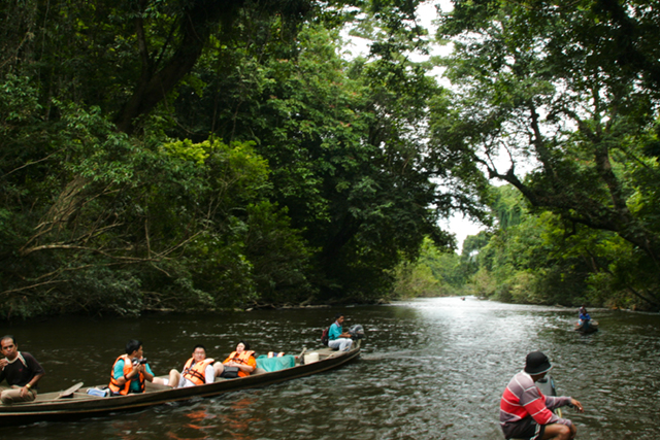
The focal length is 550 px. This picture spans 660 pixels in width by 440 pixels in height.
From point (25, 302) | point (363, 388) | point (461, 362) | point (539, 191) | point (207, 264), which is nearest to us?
point (363, 388)

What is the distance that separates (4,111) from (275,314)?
645 inches

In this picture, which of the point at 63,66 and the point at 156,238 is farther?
the point at 156,238

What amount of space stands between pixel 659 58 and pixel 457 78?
50.2 feet

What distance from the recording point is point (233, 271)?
72.6ft

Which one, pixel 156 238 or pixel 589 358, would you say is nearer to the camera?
pixel 589 358

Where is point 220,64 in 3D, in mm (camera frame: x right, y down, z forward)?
(-3856, -5463, 19155)

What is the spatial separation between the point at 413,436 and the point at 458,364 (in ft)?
21.1

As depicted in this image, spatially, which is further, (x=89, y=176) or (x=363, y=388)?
(x=89, y=176)

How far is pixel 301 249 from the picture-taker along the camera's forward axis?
30773 millimetres

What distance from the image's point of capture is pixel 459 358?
48.4 ft

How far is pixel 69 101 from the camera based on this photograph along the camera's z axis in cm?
1502

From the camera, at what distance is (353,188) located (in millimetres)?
30785

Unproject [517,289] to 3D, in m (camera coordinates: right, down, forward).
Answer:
(19.76, 7.30, 59.09)

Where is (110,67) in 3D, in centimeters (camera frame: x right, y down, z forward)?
(-715, -498, 1771)

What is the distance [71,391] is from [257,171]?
17.0 m

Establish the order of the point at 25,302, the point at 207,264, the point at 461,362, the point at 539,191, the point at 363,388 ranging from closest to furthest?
the point at 363,388 < the point at 461,362 < the point at 25,302 < the point at 207,264 < the point at 539,191

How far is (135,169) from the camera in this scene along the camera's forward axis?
50.9 feet

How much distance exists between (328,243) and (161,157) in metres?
21.6

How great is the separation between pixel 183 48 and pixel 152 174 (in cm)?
370

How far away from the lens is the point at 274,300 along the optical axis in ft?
106

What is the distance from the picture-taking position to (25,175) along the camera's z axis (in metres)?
17.2

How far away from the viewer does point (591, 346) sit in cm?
1680
